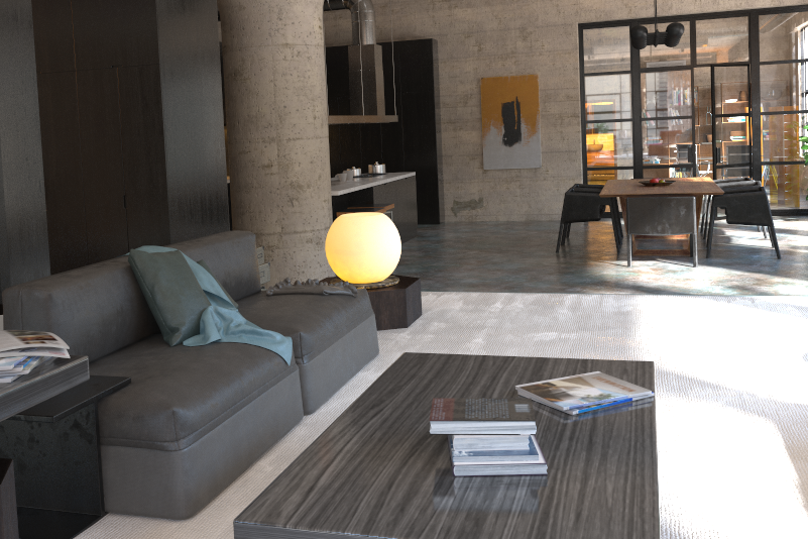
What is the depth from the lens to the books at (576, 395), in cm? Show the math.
Edge pixels: (515, 386), (653, 395)
True size parallel to the image plane ~ 42.6 cm
Size in pixels = sqrt((653 - 515)**2 + (395 - 386)**2) = 138 px
Focal length ~ 890 px
Depth = focal length * true size / size in pixels = 890 * 42.6 / 138 = 274.7 cm
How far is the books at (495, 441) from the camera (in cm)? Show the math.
Edge pixels: (429, 431), (535, 431)
True size parallel to the image plane ~ 27.6 cm
Size in pixels = 535 - 429 = 106 px
Depth = focal length * true size / size in pixels = 890 * 27.6 / 106 = 231.7 cm
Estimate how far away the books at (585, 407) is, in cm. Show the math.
Edge pixels: (536, 402), (651, 394)
True size parallel to the image plane ~ 35.8 cm
Size in pixels = sqrt((651 - 536)**2 + (402 - 394)**2) = 115 px
Depth = focal length * true size / size in pixels = 890 * 35.8 / 115 = 277.1 cm
